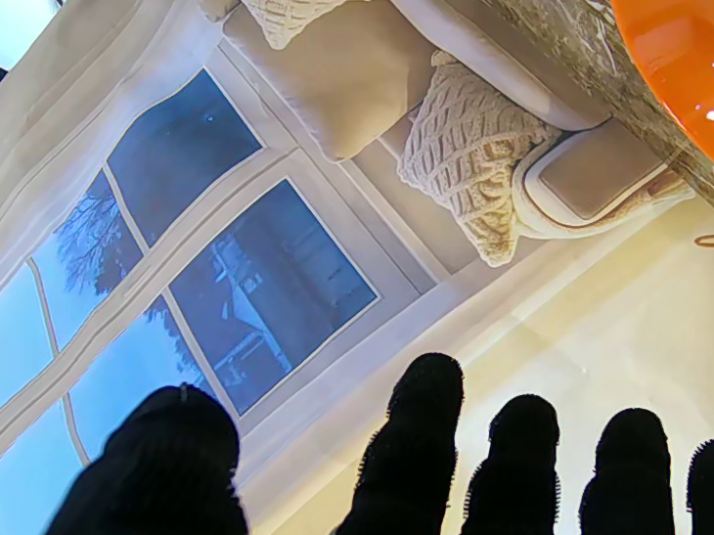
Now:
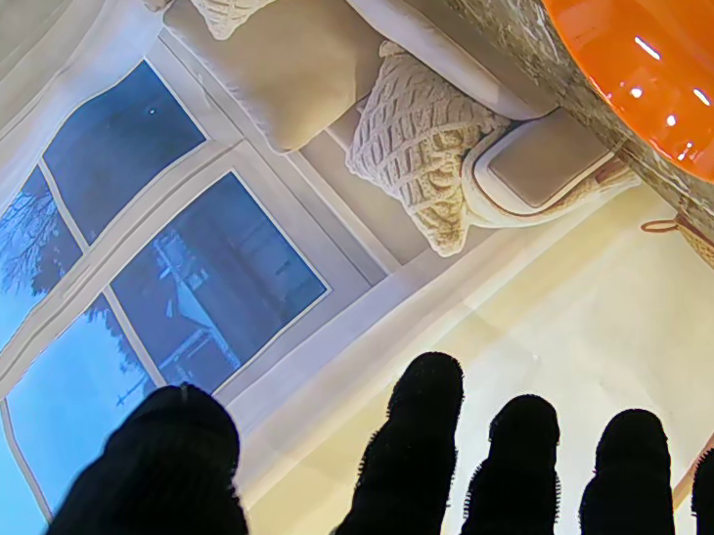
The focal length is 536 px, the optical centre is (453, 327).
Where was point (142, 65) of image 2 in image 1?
[201, 73]
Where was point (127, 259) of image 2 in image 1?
[185, 262]
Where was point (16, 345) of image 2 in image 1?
[78, 342]
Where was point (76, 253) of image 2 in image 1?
[137, 255]
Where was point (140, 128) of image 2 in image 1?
[198, 135]
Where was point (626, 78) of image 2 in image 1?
[702, 102]
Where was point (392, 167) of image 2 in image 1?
[443, 177]
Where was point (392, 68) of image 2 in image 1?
[444, 78]
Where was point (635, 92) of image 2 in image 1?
[710, 115]
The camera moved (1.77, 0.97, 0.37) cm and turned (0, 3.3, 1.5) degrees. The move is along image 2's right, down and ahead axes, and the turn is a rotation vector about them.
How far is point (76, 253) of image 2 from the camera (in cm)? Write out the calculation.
Same point in image 1: (137, 255)
Lens distortion: small
Without the rotation = (137, 255) rotated by (0, -3.3, -1.5) degrees = (92, 261)
Parallax in x = 92 − 76 = 16 px
Pixels from centre = 92 − 453 = -361 px
Depth = (focal length × move right − pixels from centre × move ahead) / parallax = (536 × 1.77 − (-361) × 0.37) / 16 = (948.72 − (-133.57)) / 16 = 1082.29 / 16 = 67.6 cm
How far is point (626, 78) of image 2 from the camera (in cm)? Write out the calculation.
Same point in image 1: (702, 102)
Lens distortion: small
Without the rotation = (702, 102) rotated by (0, -3.3, -1.5) degrees = (660, 102)
Parallax in x = 660 − 626 = 34 px
Pixels from centre = 660 − 453 = 207 px
Depth = (focal length × move right − pixels from centre × move ahead) / parallax = (536 × 1.77 − 207 × 0.37) / 34 = (948.72 − 76.59) / 34 = 872.13 / 34 = 25.7 cm
